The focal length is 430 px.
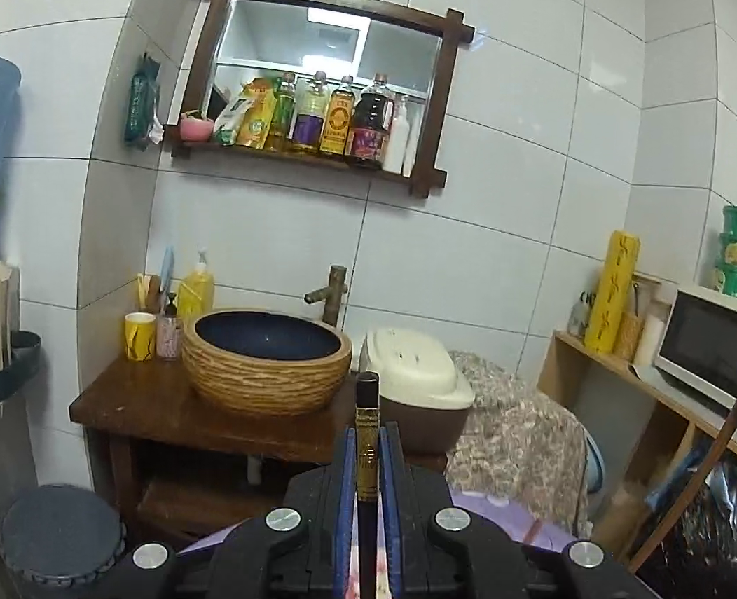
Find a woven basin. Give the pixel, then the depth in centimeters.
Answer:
(265, 362), 77.1 centimeters

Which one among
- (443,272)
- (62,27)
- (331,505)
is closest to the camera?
(331,505)

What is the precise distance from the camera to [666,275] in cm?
106.4

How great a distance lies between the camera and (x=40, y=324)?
0.701 m

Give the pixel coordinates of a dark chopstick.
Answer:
(367, 558)

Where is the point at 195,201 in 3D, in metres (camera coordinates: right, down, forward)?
(-0.466, -0.271, 1.082)

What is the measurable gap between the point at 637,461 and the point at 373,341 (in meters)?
0.889

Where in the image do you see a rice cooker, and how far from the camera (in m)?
(416,376), 0.761 m

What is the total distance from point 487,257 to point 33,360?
118.9 cm

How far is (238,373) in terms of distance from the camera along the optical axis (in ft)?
2.503

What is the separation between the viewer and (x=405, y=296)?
1231mm

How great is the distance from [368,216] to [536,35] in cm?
81.9

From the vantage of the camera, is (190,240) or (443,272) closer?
(190,240)

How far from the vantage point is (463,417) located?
2.646 feet

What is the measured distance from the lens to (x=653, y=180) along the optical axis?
1.153 meters

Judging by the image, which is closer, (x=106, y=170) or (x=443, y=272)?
(x=106, y=170)

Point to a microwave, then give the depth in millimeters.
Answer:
[717,341], 766 millimeters

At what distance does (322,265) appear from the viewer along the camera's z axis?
1176 millimetres

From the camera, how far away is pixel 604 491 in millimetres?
1115

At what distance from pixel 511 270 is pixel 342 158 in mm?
607

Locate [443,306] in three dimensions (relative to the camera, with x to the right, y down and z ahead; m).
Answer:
(0.220, 0.020, 1.255)
